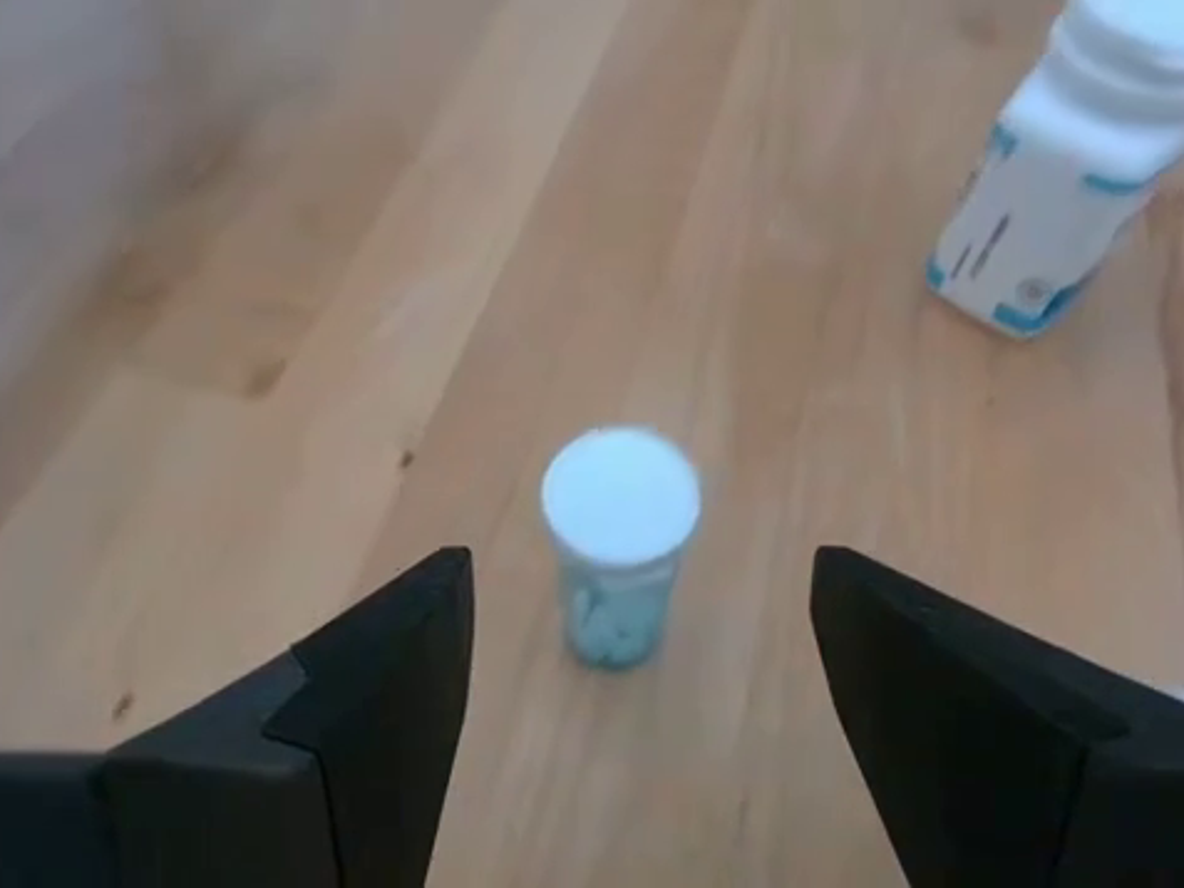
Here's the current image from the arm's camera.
**Question:** Does nudging the white bottle at (1123,95) on its left side, as the camera sees it, move it closer or farther, relative to the white cap at (621,492)?
**Answer:** farther

**Question:** Which of the white bottle at (1123,95) or the white cap at (621,492) leaves more empty space between itself and the top of the image?
**Answer:** the white cap

**Question:** If this picture were rotated 90 degrees clockwise, which of the white cap at (621,492) or the white bottle at (1123,95) would be further left?
**Answer:** the white cap

